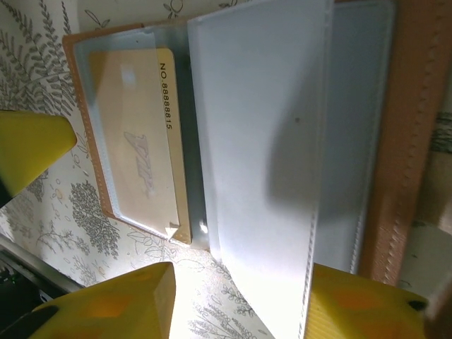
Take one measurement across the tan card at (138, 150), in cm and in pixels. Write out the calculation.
Physical size ≈ 8.6 cm
Opposite edges: (129, 50), (146, 228)
Apparent size = √((146 − 129)² + (228 − 50)²) = 179 px
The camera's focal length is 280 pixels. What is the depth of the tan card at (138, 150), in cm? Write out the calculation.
Distance from the camera = focal length × physical size / apparent size = 280 × 8.6 / 179 = 13.5 cm
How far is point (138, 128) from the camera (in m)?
0.121
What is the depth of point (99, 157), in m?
0.152
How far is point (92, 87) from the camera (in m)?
0.132
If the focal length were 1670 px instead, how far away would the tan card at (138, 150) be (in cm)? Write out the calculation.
Distance from the camera = focal length × physical size / apparent size = 1670 × 8.6 / 179 = 80.2 cm
